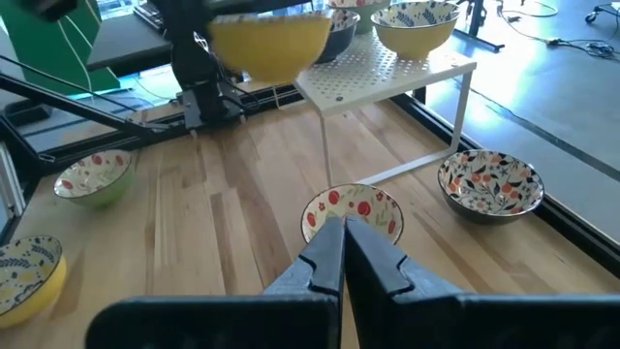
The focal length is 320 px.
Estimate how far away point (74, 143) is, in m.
0.66
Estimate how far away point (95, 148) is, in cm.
65.6
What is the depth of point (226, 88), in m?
0.70
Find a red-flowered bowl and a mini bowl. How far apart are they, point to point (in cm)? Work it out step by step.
Red-flowered bowl: at (360, 200), depth ≈ 41.6 cm
Mini bowl: at (424, 27), depth ≈ 39.2 cm
Difference across the image ≈ 23.1 cm
Depth difference = 41.6 − 39.2 = 2.4 cm
Straight-line distance = √(difference across the image² + depth difference²) = √(23.1² + 2.4²) = 23.2 cm
